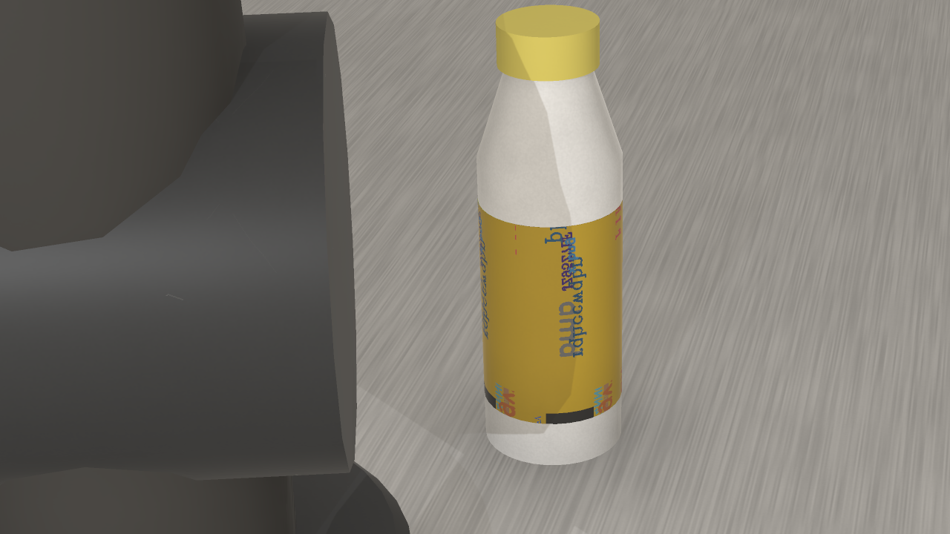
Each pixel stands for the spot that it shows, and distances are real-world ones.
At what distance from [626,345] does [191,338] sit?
0.273 m

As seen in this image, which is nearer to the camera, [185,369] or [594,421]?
[185,369]

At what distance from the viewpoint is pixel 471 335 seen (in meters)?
0.614

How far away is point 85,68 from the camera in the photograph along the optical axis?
1.070 feet

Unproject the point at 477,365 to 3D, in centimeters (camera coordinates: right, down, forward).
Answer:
(0.1, 3.4, 59.4)

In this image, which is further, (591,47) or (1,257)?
(591,47)

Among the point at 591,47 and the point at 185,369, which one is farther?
the point at 591,47

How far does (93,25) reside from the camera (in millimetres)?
322

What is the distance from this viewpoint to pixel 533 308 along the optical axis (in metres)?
0.512

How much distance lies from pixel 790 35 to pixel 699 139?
15.3cm

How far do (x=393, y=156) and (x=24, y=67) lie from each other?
447 millimetres

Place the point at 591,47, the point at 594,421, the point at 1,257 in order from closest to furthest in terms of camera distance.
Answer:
the point at 1,257 → the point at 591,47 → the point at 594,421

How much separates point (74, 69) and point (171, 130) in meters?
0.027

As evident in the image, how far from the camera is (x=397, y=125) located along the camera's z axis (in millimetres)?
801

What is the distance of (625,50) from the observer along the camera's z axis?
34.91 inches

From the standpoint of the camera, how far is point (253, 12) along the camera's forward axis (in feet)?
3.167

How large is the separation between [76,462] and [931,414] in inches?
11.61

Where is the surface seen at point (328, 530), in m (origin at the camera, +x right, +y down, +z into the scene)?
(-0.038, 0.069, 0.447)

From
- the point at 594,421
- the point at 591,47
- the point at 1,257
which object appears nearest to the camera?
the point at 1,257

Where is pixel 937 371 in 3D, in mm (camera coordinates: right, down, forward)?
(156, 35, 580)

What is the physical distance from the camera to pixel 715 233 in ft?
2.244

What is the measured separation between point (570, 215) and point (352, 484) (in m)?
0.101

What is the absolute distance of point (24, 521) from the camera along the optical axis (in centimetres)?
39.0
